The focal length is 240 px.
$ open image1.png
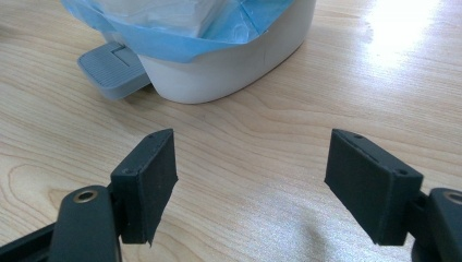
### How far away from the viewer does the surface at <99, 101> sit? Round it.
20 cm

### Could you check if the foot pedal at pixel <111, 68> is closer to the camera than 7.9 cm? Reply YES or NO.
NO

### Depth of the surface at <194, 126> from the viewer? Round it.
17 cm

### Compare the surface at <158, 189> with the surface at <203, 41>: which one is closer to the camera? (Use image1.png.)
the surface at <158, 189>

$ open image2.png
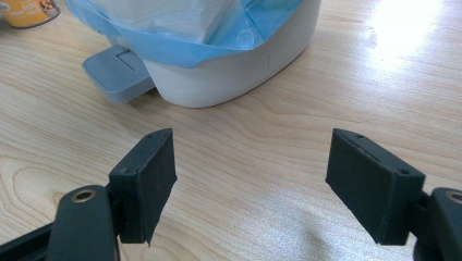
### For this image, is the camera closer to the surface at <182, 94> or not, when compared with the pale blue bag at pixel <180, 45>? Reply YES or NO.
NO

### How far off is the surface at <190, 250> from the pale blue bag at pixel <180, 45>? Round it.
11 cm

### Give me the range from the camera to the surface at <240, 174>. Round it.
15 cm

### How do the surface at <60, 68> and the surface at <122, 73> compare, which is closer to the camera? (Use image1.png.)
the surface at <122, 73>

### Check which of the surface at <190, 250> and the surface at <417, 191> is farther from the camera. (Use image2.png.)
the surface at <190, 250>

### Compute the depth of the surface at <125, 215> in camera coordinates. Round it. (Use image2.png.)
7 cm

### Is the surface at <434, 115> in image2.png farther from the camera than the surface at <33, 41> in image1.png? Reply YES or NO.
NO

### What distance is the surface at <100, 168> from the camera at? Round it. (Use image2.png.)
16 cm

